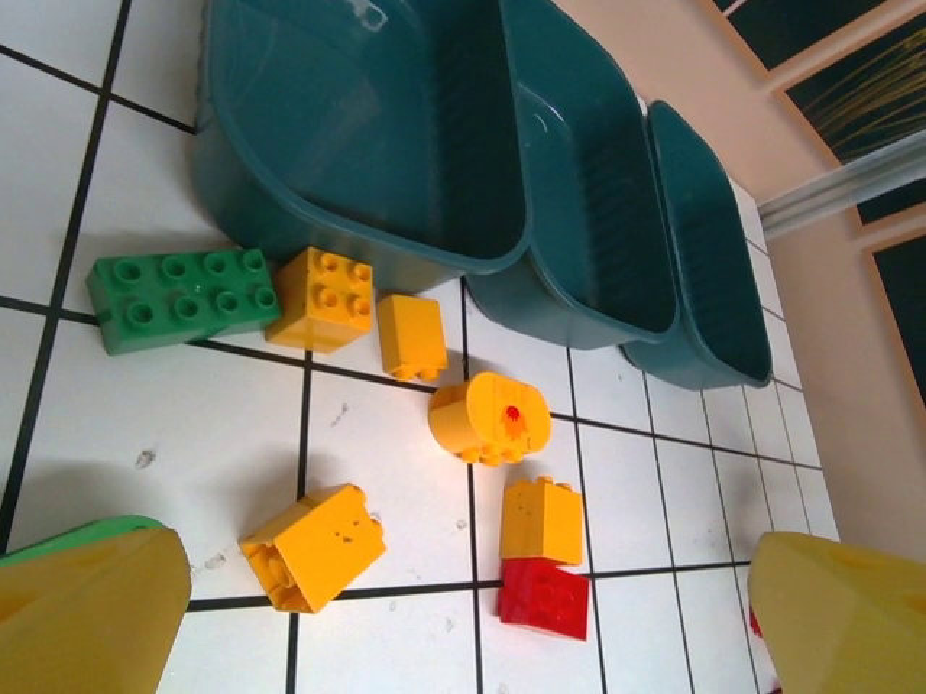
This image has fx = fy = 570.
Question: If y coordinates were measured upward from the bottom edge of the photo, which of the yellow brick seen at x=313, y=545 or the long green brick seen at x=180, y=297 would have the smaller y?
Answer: the yellow brick

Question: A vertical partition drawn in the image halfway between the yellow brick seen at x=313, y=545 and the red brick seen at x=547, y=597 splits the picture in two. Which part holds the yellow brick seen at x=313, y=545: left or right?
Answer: left

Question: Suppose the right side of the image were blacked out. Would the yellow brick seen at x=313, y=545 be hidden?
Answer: no

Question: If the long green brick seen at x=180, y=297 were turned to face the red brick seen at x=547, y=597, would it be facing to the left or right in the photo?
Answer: right

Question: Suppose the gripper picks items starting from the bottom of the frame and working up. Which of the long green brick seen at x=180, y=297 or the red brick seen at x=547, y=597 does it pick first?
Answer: the red brick

